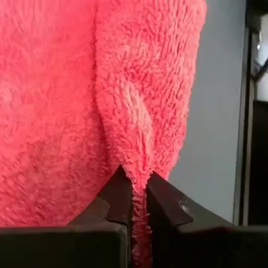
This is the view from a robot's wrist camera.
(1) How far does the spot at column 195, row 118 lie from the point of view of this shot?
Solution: 19.4 cm
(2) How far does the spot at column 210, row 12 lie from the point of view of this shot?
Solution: 23.2 cm
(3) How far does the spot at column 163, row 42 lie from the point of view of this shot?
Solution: 10.9 cm
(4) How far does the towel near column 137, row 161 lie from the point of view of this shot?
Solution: 9.7 cm
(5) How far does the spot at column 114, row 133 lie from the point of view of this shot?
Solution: 10.3 cm
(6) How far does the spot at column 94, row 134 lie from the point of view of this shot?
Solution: 11.5 cm
